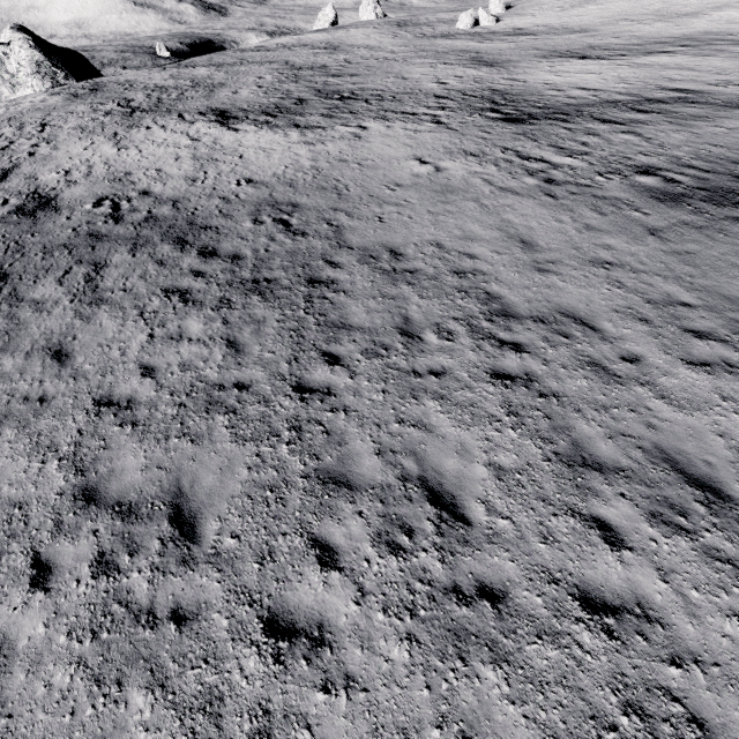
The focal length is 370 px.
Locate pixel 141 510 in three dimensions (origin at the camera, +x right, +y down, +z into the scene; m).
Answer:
(-3.67, 2.28, 5.95)

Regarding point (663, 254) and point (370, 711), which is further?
point (663, 254)

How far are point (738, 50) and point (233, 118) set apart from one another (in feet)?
146

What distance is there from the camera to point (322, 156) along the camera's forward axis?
1881cm

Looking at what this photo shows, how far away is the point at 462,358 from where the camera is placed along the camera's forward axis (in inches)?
319

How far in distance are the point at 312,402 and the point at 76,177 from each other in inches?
777

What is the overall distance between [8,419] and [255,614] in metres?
6.66

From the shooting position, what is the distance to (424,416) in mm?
7035

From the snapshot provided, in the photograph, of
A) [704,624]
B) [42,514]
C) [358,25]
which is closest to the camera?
[704,624]

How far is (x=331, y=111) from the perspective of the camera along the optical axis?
2614 centimetres

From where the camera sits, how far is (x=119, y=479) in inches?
250

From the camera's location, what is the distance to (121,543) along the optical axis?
18.4ft

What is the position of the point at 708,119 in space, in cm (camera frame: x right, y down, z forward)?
(1887, -1392, 2058)

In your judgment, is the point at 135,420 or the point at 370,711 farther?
the point at 135,420

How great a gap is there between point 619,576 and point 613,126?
24550 mm

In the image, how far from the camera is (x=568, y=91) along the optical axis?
27219 millimetres

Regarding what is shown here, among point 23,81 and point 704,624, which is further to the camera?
point 23,81

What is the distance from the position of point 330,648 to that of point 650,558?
4511mm

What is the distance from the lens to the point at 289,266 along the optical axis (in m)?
11.2

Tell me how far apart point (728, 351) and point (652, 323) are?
1.44 meters

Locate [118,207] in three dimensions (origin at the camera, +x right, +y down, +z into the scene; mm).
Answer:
(-10296, -6651, 15148)

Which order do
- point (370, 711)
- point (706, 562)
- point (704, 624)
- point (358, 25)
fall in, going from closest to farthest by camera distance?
point (370, 711)
point (704, 624)
point (706, 562)
point (358, 25)

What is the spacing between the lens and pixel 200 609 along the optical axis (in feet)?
16.2
